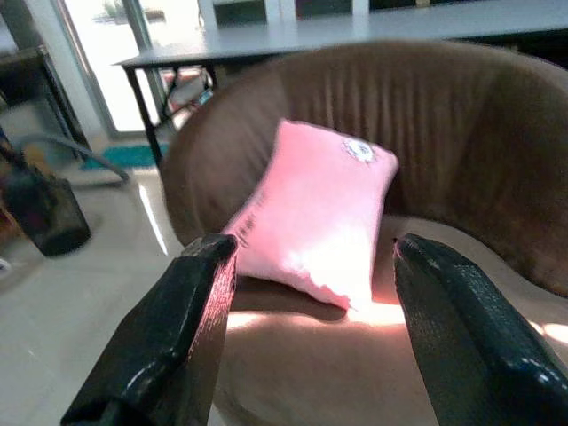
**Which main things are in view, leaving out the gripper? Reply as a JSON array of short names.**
["pillow", "rounded seat", "table", "shiny floor", "dark object with a hose-like tube at the left"]

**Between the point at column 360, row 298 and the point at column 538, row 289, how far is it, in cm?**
33.8

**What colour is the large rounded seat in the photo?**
Brown

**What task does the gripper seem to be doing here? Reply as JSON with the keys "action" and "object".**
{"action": "reaching to pick up or having just placed", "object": "pillow"}

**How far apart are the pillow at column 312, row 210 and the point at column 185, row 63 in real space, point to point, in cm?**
69.0

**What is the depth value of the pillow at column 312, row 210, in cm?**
61.8

